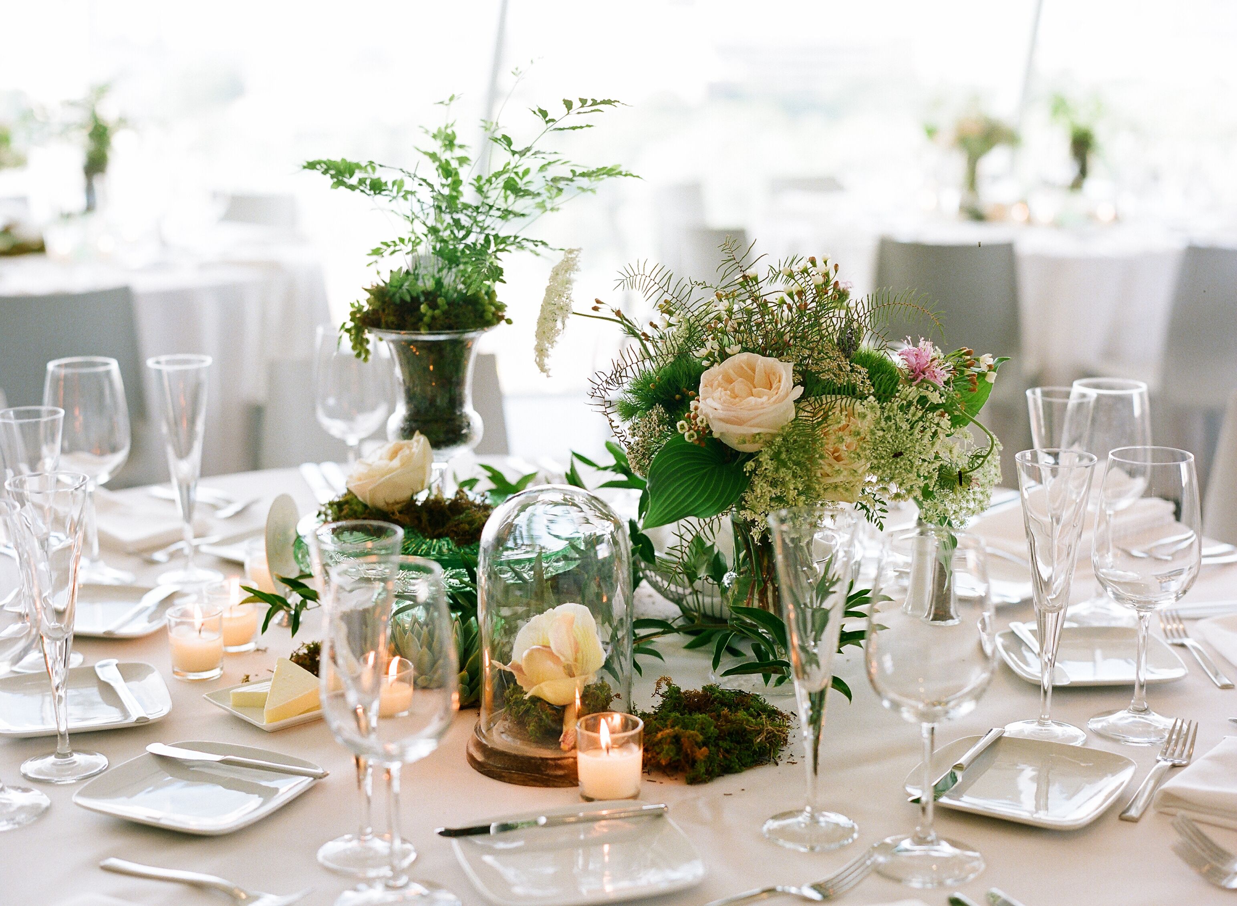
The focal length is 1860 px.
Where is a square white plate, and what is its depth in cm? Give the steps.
Pixel: (194, 791)
Endpoints: (73, 796), (313, 781)
Apparent span = sqrt((313 - 73)^2 + (796 - 781)^2) = 240 px
True span ≈ 15.7 cm
Depth = focal length * true span / apparent span = 1860 * 15.7 / 240 = 121.7 cm
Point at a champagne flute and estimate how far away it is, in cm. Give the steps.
Pixel: (322, 559)
Endpoints: (351, 519), (361, 875)
Apparent span = sqrt((361 - 351)^2 + (875 - 519)^2) = 356 px
True span ≈ 21.9 cm
Depth = focal length * true span / apparent span = 1860 * 21.9 / 356 = 114.4 cm
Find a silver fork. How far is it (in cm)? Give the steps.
Pixel: (200, 881)
Endpoints: (101, 862), (302, 899)
Apparent span = sqrt((302 - 101)^2 + (899 - 862)^2) = 204 px
True span ≈ 12.2 cm
Depth = focal length * true span / apparent span = 1860 * 12.2 / 204 = 111.2 cm
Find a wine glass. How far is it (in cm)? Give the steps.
Pixel: (930, 674)
Endpoints: (925, 886), (933, 526)
Apparent span = sqrt((933 - 925)^2 + (886 - 526)^2) = 360 px
True span ≈ 21.5 cm
Depth = focal length * true span / apparent span = 1860 * 21.5 / 360 = 111.1 cm
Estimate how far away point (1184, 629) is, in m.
1.531
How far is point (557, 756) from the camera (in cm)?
125.9
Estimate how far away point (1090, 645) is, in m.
1.506
